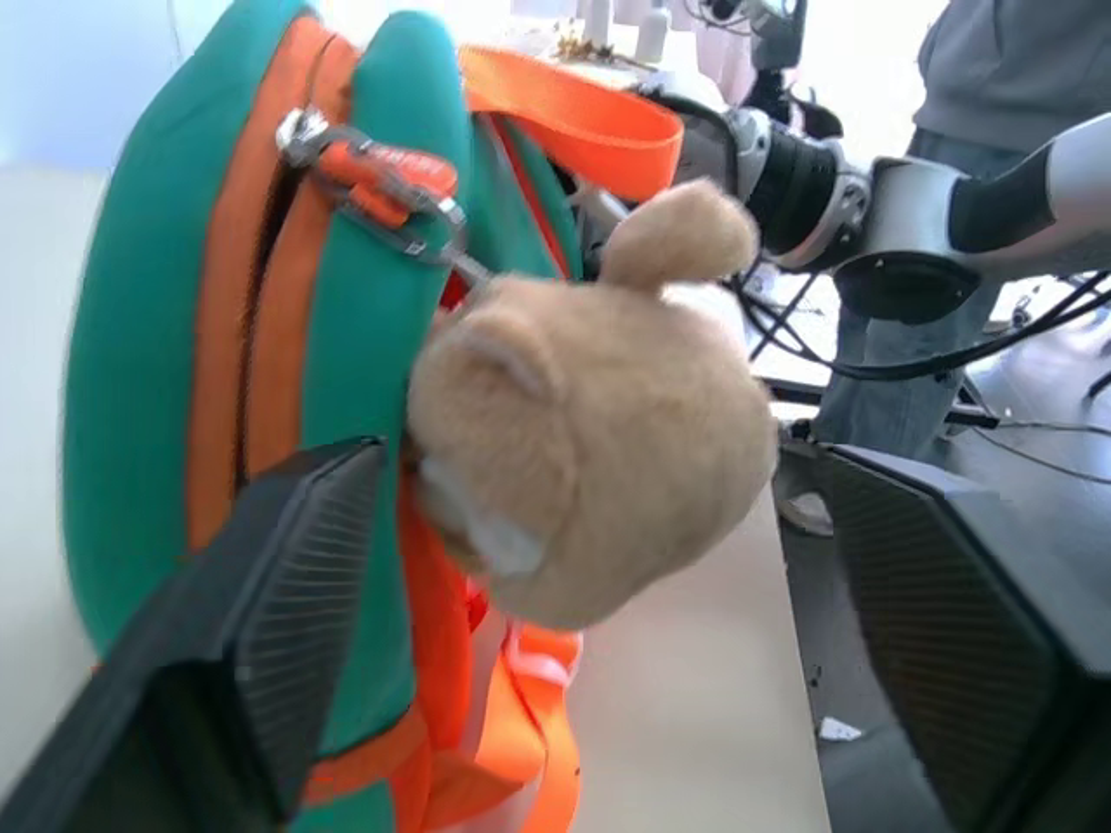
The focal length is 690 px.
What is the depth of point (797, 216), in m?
0.336
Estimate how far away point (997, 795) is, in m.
0.065
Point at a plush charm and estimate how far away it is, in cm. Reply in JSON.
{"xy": [592, 426], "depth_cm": 11.6}
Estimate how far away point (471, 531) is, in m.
0.125
